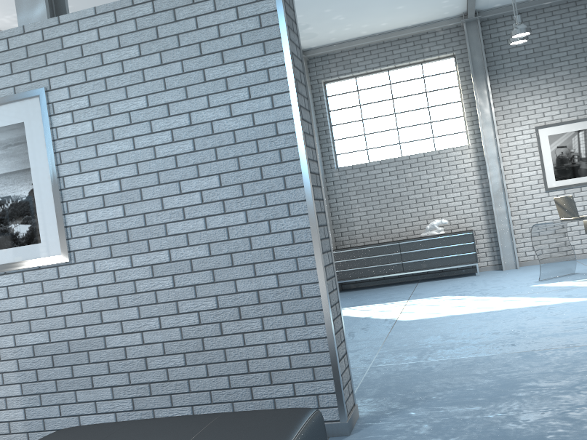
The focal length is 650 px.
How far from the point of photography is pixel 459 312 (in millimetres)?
6614

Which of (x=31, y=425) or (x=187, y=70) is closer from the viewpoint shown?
(x=187, y=70)

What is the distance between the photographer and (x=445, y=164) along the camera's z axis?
33.7 feet

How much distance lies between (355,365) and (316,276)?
5.91 feet

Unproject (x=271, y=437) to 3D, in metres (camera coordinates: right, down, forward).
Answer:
(-0.08, 0.80, 2.38)

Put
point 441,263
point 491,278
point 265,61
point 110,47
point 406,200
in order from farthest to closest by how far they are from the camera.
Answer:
point 406,200
point 441,263
point 491,278
point 110,47
point 265,61

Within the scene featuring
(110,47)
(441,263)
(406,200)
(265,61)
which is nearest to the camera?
(265,61)

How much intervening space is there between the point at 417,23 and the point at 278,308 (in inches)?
306

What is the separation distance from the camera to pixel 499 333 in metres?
5.26

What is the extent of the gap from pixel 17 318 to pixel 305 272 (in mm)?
1767

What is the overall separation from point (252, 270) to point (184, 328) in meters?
0.51

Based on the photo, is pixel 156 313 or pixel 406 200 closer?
pixel 156 313

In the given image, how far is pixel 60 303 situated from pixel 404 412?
80.4 inches

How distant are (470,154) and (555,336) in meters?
5.72

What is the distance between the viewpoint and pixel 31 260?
3.76 metres

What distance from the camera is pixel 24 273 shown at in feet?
12.4

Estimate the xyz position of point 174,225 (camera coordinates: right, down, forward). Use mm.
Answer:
(-649, 28, 3543)

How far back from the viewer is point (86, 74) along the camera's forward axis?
3.66 m

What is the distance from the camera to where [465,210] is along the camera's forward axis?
10.2m

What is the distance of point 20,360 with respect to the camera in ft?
12.5

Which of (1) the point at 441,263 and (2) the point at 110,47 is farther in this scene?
(1) the point at 441,263

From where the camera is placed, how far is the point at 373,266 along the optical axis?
10.1m

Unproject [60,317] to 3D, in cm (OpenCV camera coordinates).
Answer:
(-134, 56, 374)
